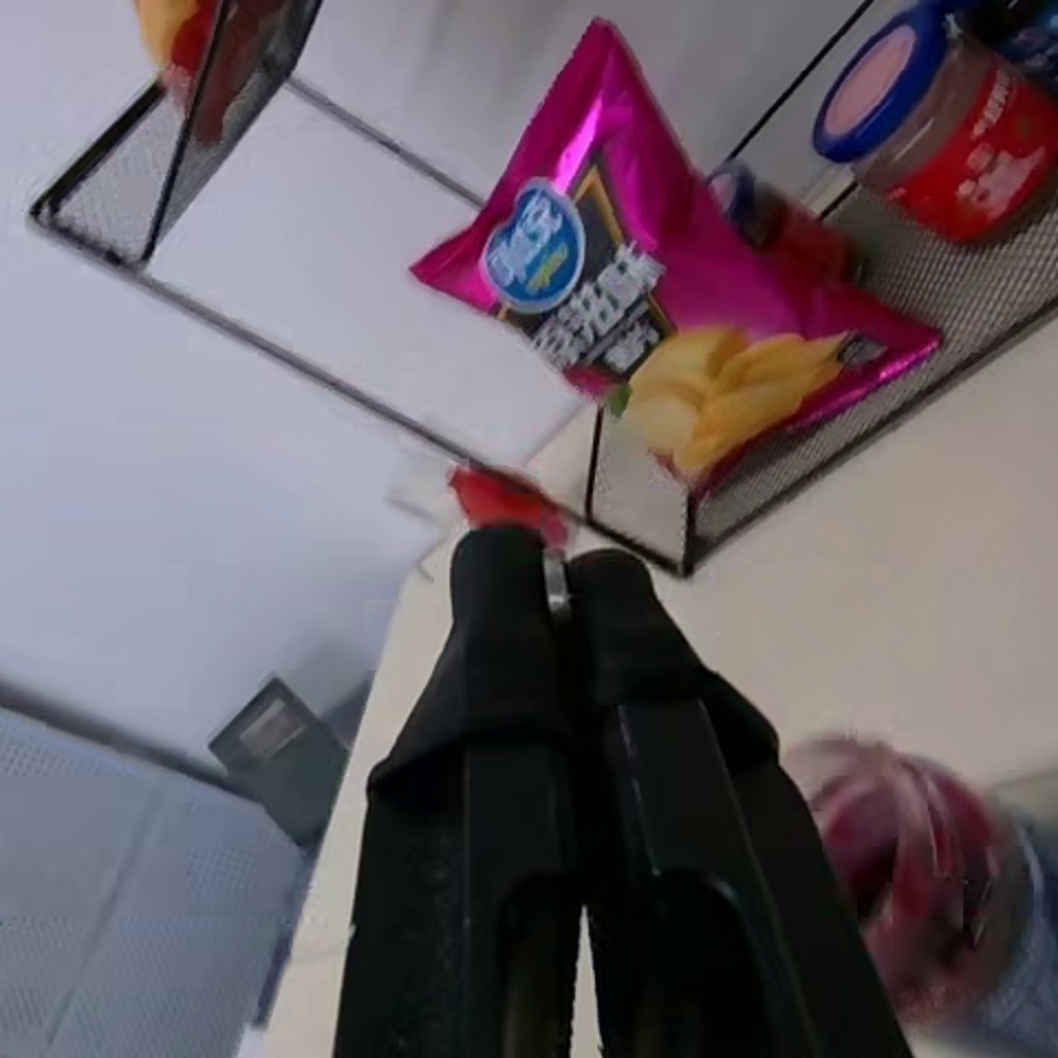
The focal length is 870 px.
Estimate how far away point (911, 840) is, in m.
0.176
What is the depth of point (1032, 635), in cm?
25.9
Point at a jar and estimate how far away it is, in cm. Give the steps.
Pixel: (937, 126)
Opposite edges: (852, 62), (1034, 197)
Span in pixels = sqrt((1034 - 852)**2 + (197 - 62)**2) = 227 px
Actual span ~ 8.9 cm
Distance from the camera = focal length * actual span / span in pixels = 870 * 8.9 / 227 = 34.1 cm
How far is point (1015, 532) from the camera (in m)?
0.282
